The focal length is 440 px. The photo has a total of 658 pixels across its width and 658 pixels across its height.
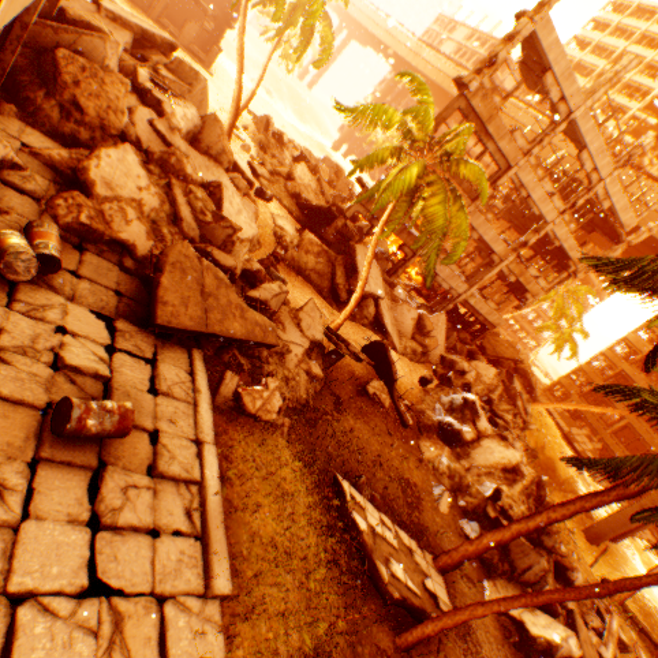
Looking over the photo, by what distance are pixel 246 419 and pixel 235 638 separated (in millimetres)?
4309

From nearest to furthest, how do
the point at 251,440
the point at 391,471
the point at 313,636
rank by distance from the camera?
the point at 313,636 → the point at 251,440 → the point at 391,471

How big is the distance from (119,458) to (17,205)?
5.71 meters

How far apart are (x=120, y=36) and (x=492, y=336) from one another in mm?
28859

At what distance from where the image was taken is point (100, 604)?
5.11m

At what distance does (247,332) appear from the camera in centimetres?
1072

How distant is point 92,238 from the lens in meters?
9.47

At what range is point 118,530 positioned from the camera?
585 cm

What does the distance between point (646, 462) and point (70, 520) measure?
823 cm

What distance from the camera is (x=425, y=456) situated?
16.4 meters

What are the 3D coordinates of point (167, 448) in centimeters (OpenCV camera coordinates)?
(-271, 201, 725)

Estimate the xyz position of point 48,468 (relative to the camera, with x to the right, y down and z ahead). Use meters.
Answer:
(-3.72, 1.86, 5.73)

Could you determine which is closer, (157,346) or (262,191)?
(157,346)

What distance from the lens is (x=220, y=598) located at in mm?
6321

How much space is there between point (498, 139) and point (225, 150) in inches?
481

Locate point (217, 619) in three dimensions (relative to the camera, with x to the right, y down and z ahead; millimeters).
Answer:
(-1560, 4072, 6010)

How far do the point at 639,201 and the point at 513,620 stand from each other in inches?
1396

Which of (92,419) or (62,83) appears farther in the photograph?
(62,83)

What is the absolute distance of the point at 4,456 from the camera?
538 centimetres

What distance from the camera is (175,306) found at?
9.03m

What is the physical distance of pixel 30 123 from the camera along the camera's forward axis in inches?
420

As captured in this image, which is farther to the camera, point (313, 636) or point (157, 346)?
point (157, 346)

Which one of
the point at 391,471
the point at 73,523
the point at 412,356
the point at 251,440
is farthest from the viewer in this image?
the point at 412,356
